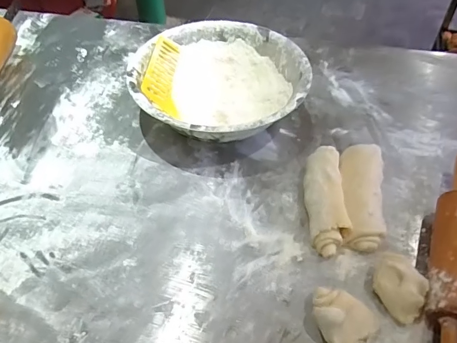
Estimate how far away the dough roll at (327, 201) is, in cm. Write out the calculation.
Edges: (316, 149), (334, 253)
Real span ≈ 14.4 cm
Span in pixels = √((334 − 316)² + (253 − 149)²) = 106 px
Focal length ≈ 400 px
Depth = focal length × real span / span in pixels = 400 × 14.4 / 106 = 54.3 cm
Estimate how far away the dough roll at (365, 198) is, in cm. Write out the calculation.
Edges: (361, 143), (367, 252)
Real span ≈ 14.9 cm
Span in pixels = √((367 − 361)² + (252 − 143)²) = 109 px
Depth = focal length × real span / span in pixels = 400 × 14.9 / 109 = 54.7 cm
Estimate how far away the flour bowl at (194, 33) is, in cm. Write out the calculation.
Edges: (126, 80), (312, 80)
Real span ≈ 30.6 cm
Span in pixels = 312 − 126 = 186 px
Depth = focal length × real span / span in pixels = 400 × 30.6 / 186 = 65.8 cm
